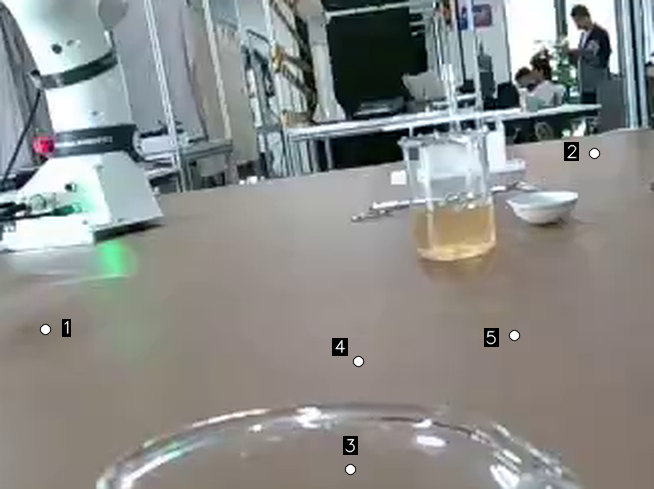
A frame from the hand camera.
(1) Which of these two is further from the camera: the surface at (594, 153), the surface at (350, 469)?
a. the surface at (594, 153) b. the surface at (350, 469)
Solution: a.
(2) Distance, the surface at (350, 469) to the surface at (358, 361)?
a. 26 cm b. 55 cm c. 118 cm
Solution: a.
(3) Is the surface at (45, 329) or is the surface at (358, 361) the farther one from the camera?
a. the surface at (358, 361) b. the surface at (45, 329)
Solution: b.
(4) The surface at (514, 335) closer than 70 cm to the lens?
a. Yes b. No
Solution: a.
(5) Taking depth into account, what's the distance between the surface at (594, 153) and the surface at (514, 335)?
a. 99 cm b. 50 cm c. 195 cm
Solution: a.
